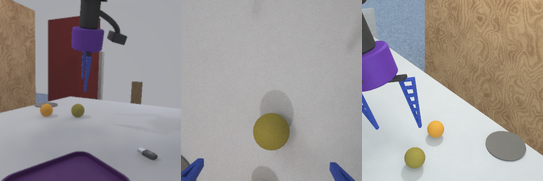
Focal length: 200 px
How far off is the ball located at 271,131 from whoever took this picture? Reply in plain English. From the viewpoint of this photo, the ball located at 271,131 is 207 mm away.
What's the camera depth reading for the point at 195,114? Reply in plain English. The z-distance from the camera to the point at 195,114 is 288 mm.
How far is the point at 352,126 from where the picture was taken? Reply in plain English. The camera is separated from the point at 352,126 by 218 mm.
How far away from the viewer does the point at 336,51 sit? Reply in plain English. Seen from the camera, the point at 336,51 lies at a depth of 210 mm.
